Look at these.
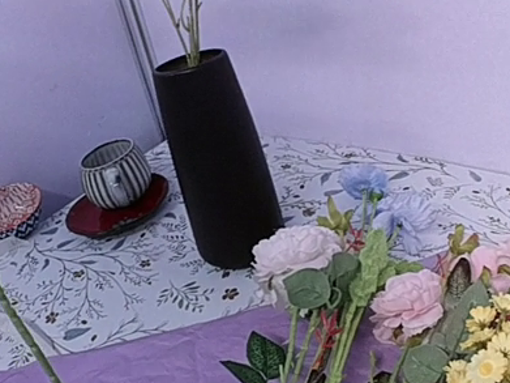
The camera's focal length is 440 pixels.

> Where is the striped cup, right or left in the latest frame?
Left
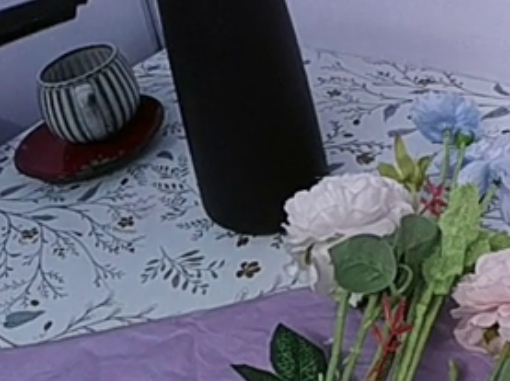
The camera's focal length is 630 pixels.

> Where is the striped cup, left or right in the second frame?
Left
